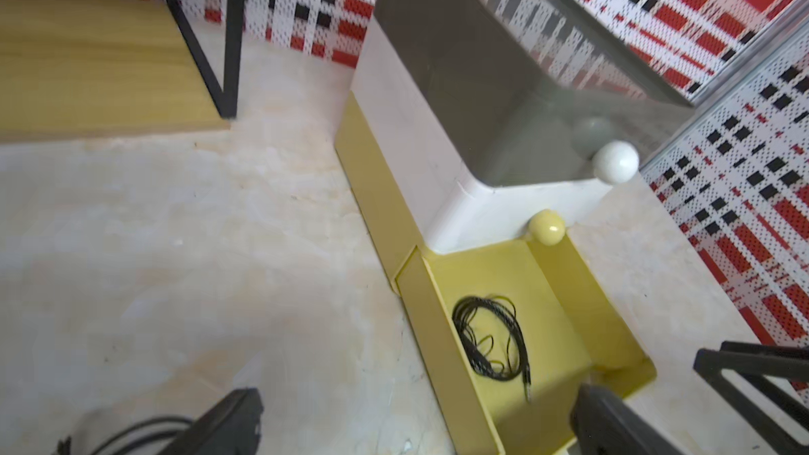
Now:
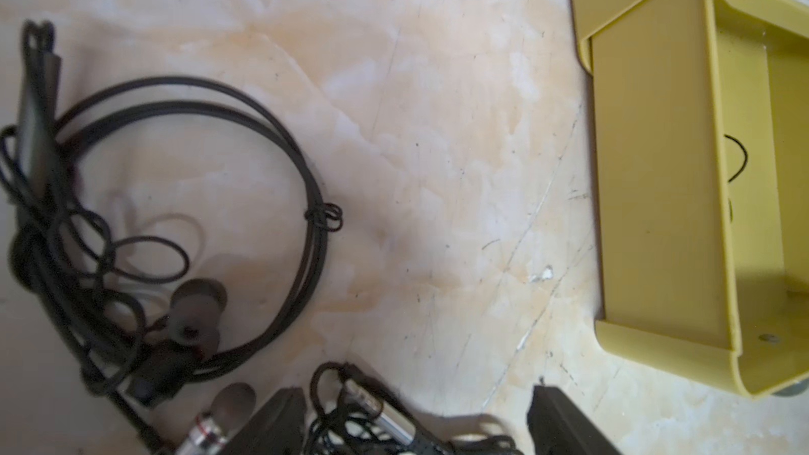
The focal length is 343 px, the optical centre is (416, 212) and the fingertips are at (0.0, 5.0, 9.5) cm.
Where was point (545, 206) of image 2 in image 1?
[394, 397]
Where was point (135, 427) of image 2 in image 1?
out of view
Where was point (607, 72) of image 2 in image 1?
[407, 297]
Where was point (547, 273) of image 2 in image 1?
[408, 445]
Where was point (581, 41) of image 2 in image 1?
[391, 281]
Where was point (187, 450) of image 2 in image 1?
out of view
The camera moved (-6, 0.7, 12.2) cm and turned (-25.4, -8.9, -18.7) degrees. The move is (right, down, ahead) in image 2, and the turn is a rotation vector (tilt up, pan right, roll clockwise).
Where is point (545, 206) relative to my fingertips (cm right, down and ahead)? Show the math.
Same point in image 1: (394, 397)
Lens distortion: small
Corrected for the turn = (394, 397) rotated by (25.4, 8.9, 18.7) degrees = (419, 225)
Disparity in x = 419 - 545 = -126 px
Pixels from centre = 419 - 416 = 3 px
Depth = (focal length · move right - pixels from centre · move ahead) / disparity = (343 · (-6) - 3 · 12.2) / (-126) = (-2058 - 36.6) / (-126) = -2094.6 / (-126) = 16.6 cm
Right of the camera = (x - centre x) · depth / focal length = (545 - 416) · 16.6 / 343 = 6.2 cm
Down from the camera = (y - centre y) · depth / focal length = (206 - 212) · 16.6 / 343 = -0.3 cm
Offset = (right, down, depth) - fingertips = (6.2, -0.3, 16.6) - (0.0, 5.0, 9.5) = (6.2, -5.3, 7.1) cm
Is that point where the fingertips would close? no
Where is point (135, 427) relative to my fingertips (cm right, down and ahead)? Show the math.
Same point in image 1: out of view, so can't triangulate
Depth by eye ≈ 9.7 cm
Right of the camera ≈ -8.1 cm
Down from the camera ≈ 5.8 cm
Offset = (right, down, depth) - fingertips = (-8.1, 5.8, 9.7) - (0.0, 5.0, 9.5) = (-8.1, 0.8, 0.2) cm
Is that point where the fingertips would close? no
